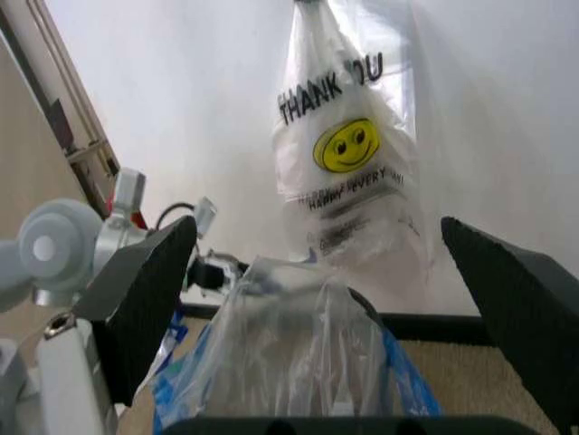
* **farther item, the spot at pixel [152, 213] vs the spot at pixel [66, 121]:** spot at pixel [66, 121]
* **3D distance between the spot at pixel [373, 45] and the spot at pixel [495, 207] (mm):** 262
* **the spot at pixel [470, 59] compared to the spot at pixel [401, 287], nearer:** spot at pixel [470, 59]
